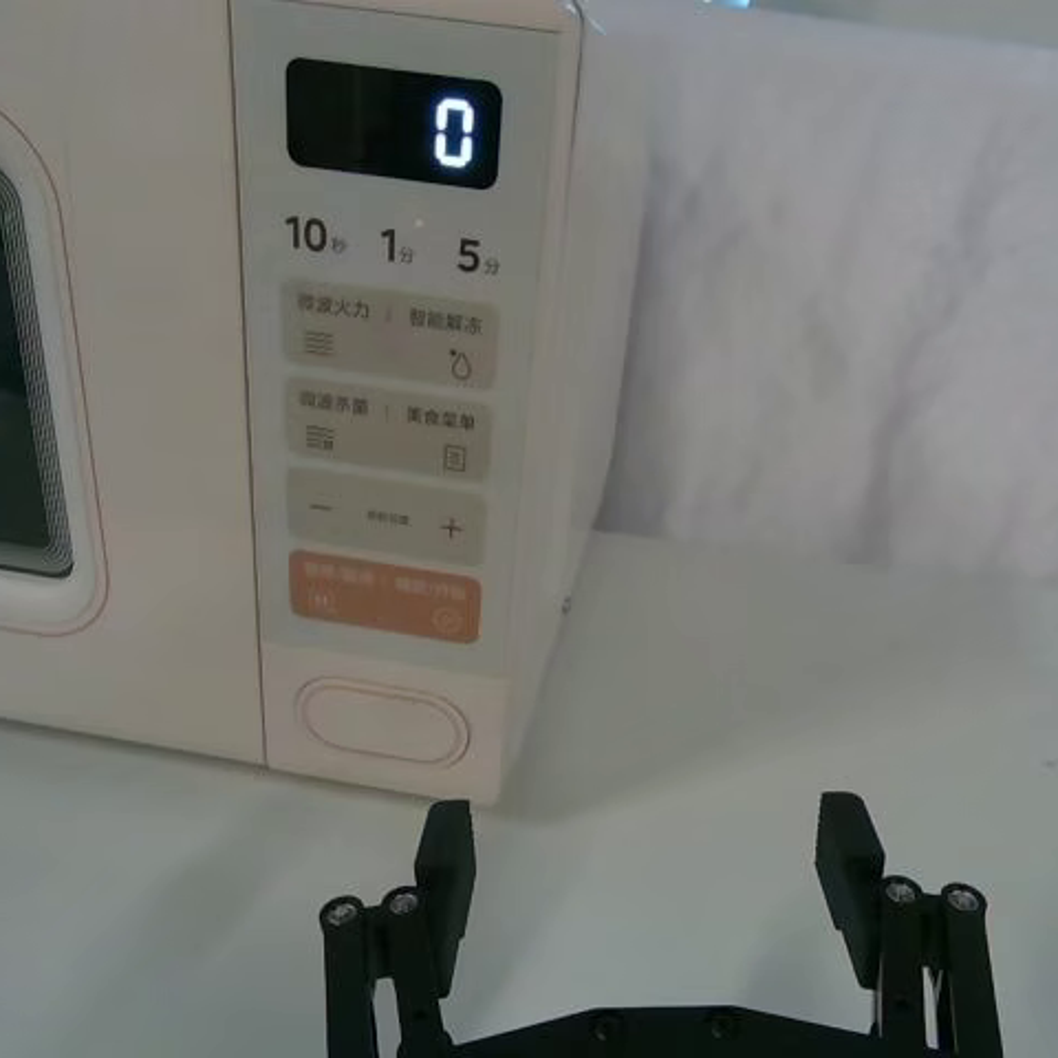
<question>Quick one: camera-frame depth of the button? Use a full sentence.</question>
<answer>The estimated depth of the button from the camera is 27.8 cm.</answer>
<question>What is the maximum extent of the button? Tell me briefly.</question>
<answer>At its longest, the button measures roughly 5.7 cm.</answer>
